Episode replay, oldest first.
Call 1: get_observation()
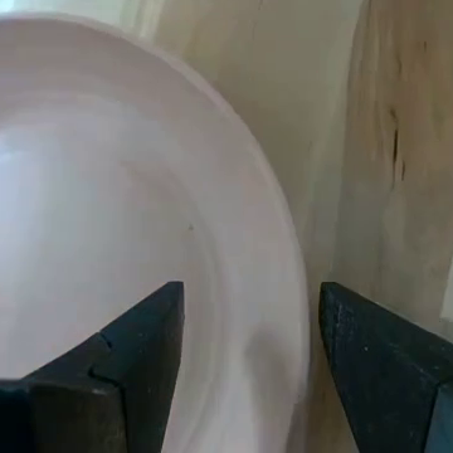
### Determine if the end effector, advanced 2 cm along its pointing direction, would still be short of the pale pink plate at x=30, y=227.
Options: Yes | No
Yes

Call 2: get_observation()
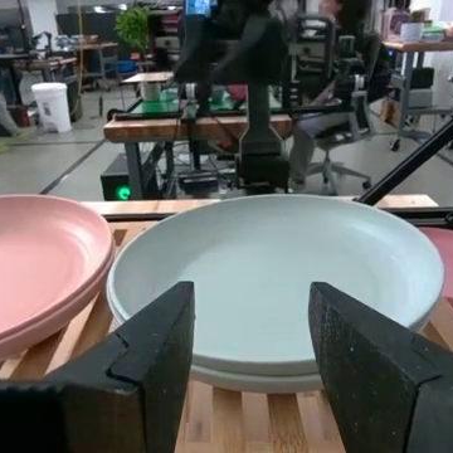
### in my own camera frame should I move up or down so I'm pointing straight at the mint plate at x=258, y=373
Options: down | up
down

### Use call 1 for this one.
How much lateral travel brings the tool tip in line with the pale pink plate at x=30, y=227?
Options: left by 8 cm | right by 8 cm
left by 8 cm

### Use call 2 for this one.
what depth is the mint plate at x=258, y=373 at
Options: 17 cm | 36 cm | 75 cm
17 cm

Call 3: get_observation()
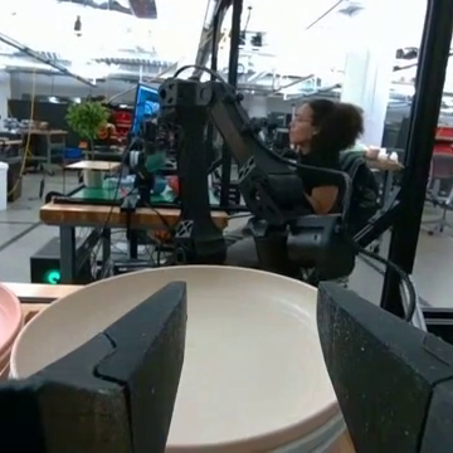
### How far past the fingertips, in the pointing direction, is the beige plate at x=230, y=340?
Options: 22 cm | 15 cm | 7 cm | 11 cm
15 cm

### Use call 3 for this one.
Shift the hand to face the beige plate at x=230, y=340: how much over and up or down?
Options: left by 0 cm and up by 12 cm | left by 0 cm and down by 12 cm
left by 0 cm and down by 12 cm

